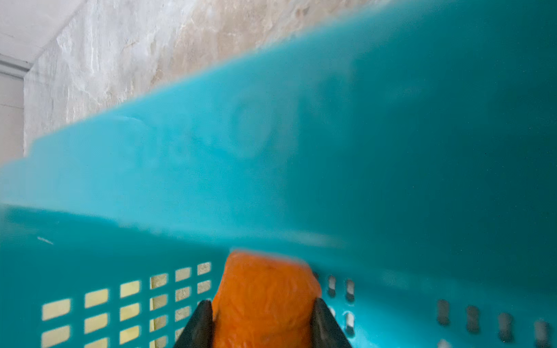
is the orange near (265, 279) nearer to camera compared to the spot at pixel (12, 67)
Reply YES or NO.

YES

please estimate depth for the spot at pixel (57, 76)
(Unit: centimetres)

Looks like 34.0 cm.

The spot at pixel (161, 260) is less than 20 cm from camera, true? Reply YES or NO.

YES

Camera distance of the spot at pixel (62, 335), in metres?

That's 0.092 m.

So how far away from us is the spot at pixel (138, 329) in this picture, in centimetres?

11.5 cm, roughly.

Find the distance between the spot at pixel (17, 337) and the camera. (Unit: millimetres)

The depth is 81 mm.

